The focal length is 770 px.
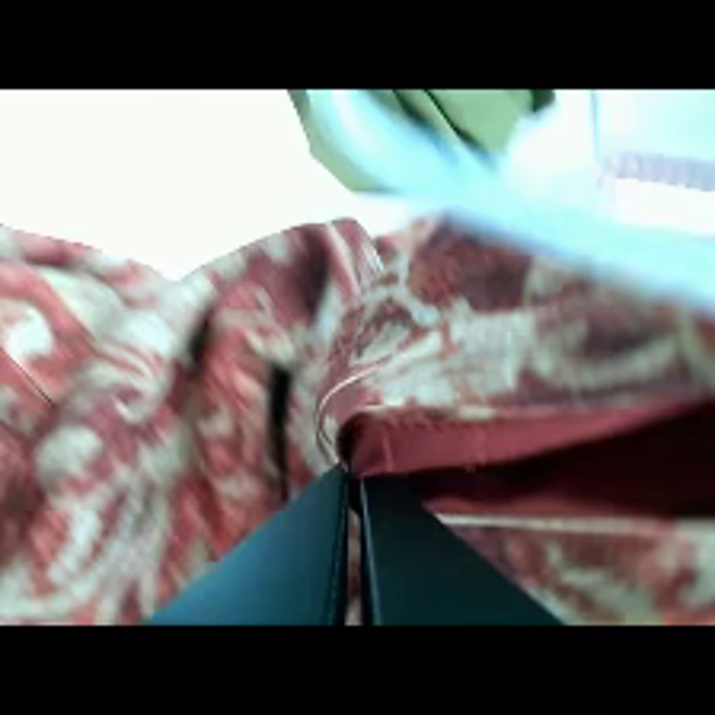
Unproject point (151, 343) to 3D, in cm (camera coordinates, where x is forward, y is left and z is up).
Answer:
(28.7, 6.8, 1.0)

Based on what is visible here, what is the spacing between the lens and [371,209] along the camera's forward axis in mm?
397

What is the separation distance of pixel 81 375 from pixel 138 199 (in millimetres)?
107

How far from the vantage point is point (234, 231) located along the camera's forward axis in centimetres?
36.6

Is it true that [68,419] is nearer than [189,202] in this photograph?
Yes

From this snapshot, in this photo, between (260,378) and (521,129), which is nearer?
(260,378)

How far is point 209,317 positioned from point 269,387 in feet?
0.123

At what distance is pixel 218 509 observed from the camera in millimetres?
290

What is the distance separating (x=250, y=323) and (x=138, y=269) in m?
0.064

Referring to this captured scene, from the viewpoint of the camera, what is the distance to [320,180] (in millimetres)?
386

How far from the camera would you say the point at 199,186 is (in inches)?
14.16

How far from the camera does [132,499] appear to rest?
0.275 m

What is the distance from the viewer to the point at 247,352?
30.1 centimetres

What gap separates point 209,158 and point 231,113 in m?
0.025

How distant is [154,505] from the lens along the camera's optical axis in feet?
0.928

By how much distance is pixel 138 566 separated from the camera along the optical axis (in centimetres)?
27.3

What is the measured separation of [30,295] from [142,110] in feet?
0.379

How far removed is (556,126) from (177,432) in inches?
11.42

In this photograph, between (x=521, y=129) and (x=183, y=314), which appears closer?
(x=183, y=314)

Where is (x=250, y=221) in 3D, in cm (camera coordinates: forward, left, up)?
(36.9, 4.0, 7.1)

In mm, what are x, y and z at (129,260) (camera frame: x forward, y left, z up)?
(335, 89, 48)
